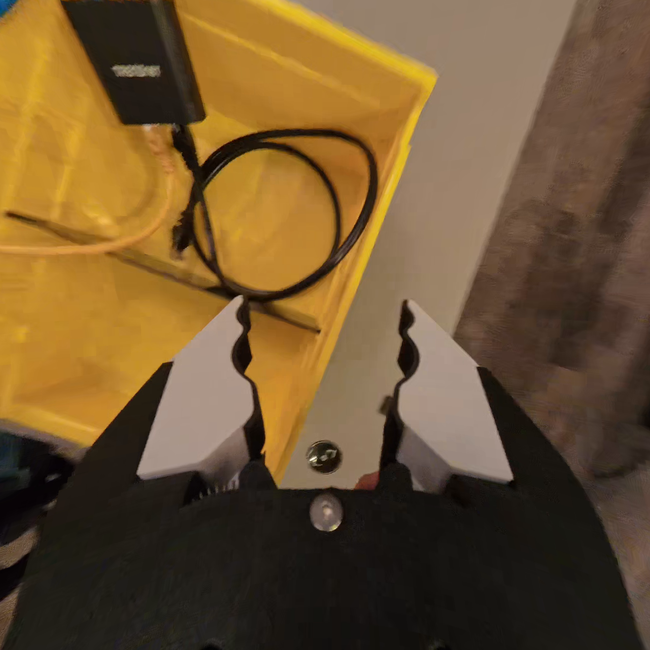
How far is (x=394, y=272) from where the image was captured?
0.805 ft

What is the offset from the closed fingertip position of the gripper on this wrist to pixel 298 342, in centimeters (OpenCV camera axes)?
(-2.4, 3.1, 9.5)

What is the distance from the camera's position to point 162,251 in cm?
23.8

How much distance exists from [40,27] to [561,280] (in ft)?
4.12

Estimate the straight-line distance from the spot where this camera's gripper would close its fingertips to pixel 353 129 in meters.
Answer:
0.12

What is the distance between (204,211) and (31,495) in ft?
1.84

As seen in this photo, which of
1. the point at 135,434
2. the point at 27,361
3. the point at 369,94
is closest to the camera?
the point at 135,434

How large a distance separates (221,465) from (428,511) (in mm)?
46

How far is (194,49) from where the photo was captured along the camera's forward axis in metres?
0.17

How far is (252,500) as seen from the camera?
5.1 centimetres

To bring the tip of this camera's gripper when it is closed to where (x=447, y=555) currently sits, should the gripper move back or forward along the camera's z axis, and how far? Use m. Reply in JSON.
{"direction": "back", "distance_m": 0.108}

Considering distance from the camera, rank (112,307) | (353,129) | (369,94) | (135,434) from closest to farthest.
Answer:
(135,434), (369,94), (353,129), (112,307)

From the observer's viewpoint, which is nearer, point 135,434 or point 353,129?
point 135,434

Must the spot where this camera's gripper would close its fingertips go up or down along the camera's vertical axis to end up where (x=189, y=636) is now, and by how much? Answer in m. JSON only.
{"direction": "down", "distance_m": 0.057}

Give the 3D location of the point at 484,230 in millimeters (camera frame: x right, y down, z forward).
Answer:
(142, -84, 242)

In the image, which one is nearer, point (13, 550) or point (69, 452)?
point (13, 550)

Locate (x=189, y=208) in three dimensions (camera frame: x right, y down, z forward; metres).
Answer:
(-0.108, -0.093, 0.217)

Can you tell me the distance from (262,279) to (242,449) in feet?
0.63

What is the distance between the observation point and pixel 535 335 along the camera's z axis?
964 mm

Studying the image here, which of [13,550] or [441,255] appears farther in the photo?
[13,550]

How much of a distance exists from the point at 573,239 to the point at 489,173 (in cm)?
99.5

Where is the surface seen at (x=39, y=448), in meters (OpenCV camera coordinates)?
(-0.463, 0.201, 0.443)

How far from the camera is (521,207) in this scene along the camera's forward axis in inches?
35.82

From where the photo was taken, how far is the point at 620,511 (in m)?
1.06

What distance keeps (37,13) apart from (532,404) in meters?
1.32

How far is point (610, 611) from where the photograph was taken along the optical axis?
4.2 cm

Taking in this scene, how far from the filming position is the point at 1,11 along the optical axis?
0.409ft
